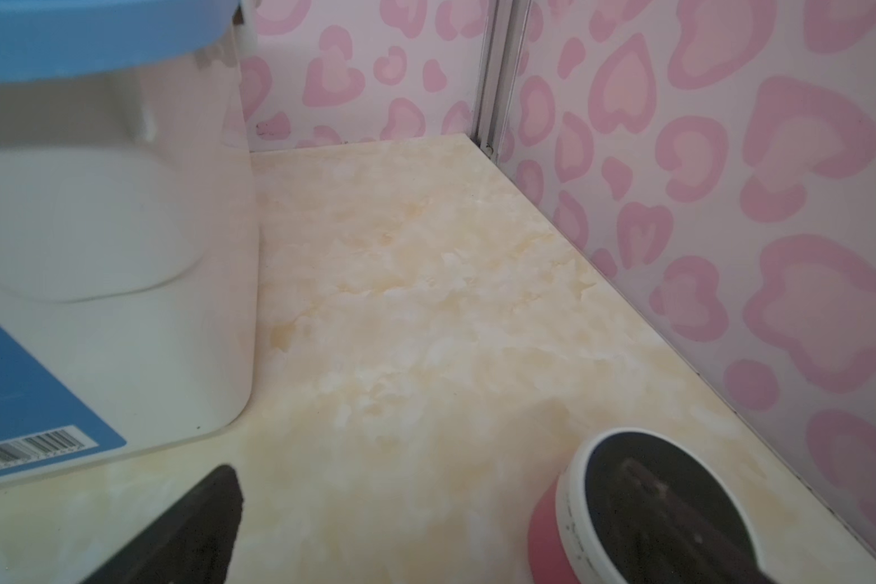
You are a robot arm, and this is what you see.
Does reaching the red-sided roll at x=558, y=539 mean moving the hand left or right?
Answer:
right
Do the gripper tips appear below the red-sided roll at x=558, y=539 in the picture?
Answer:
no
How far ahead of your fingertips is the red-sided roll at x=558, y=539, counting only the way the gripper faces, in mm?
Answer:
approximately 18mm
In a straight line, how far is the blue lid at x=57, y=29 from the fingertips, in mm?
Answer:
approximately 111mm
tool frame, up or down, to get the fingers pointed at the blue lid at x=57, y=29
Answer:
up
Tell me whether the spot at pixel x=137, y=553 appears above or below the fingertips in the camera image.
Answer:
below
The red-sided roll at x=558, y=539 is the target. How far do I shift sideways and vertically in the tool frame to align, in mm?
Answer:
right: 50mm, down: 54mm
